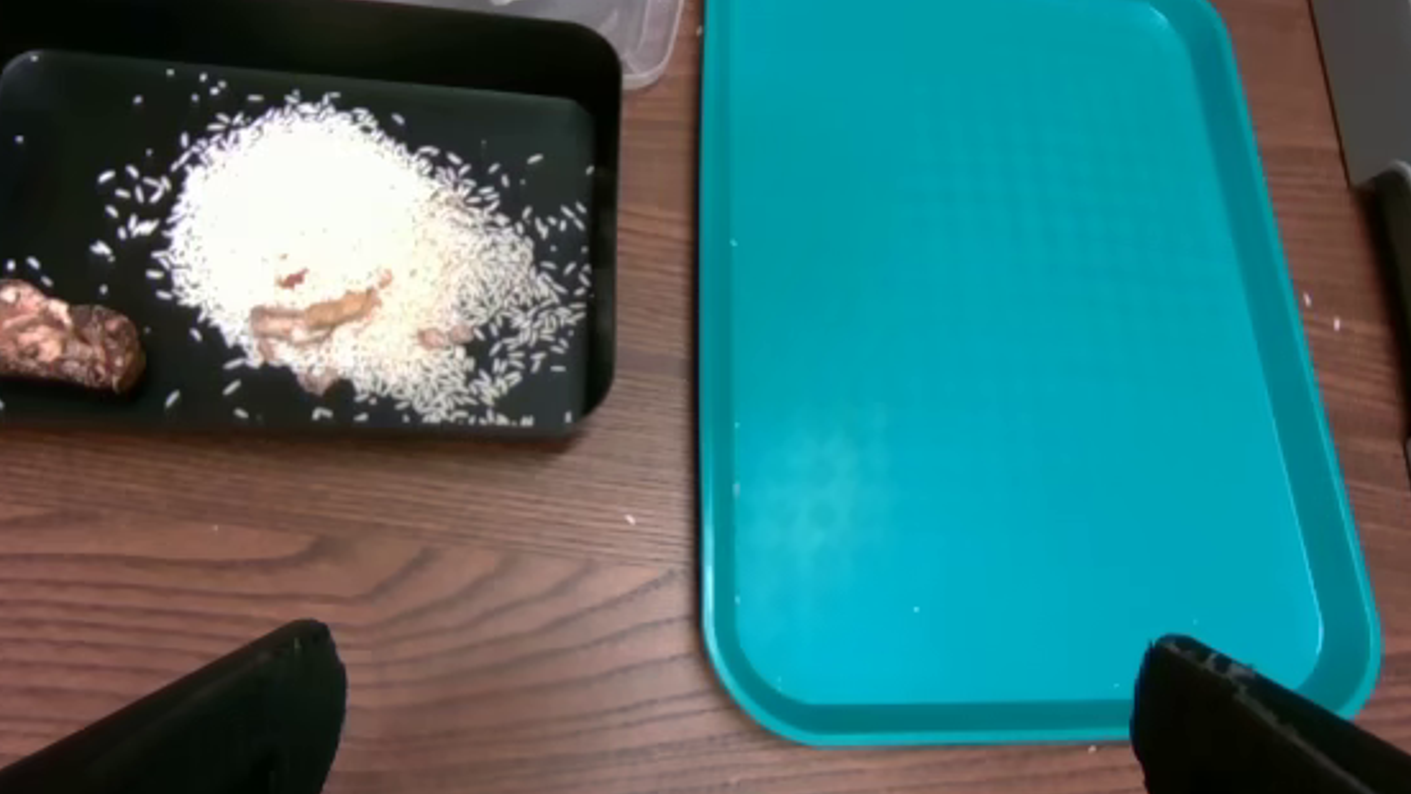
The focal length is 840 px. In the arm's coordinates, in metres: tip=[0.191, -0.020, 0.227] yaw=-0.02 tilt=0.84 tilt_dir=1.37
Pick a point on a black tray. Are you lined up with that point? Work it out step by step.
Black tray: pixel (60, 39)
Spot straight below the gripper: (611, 686)
Error right in the picture ≈ -0.249 m
Error up in the picture ≈ 0.254 m
Picture right, in the arm's axes = (cos(yaw), sin(yaw)) = (cos(-0.02), sin(-0.02)) = (1.000, -0.020)
Picture up, in the arm's axes = (-sin(yaw), cos(yaw)) = (0.020, 1.000)
Move = error right * picture right + error up * picture up = -0.249 * (1.000, -0.020) + 0.254 * (0.020, 1.000) = (-0.244, 0.259) m
Target = tip + move = (0.191, -0.020) + (-0.244, 0.259) = (-0.053, 0.239) m
Distance to move = sqrt((-0.244)^2 + 0.259^2) = 0.356 m
Lined up (within 0.02 m)? 0.356 >= 0.02, so no
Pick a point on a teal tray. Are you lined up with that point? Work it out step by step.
Teal tray: pixel (1023, 485)
Spot straight below the gripper: (611, 686)
Error right in the picture ≈ 0.178 m
Error up in the picture ≈ 0.087 m
Picture right, in the arm's axes = (cos(yaw), sin(yaw)) = (cos(-0.02), sin(-0.02)) = (1.000, -0.020)
Picture up, in the arm's axes = (-sin(yaw), cos(yaw)) = (0.020, 1.000)
Move = error right * picture right + error up * picture up = 0.178 * (1.000, -0.020) + 0.087 * (0.020, 1.000) = (0.180, 0.083) m
Target = tip + move = (0.191, -0.020) + (0.180, 0.083) = (0.371, 0.063) m
Distance to move = sqrt(0.180^2 + 0.083^2) = 0.198 m
Lined up (within 0.02 m)? 0.198 >= 0.02, so no
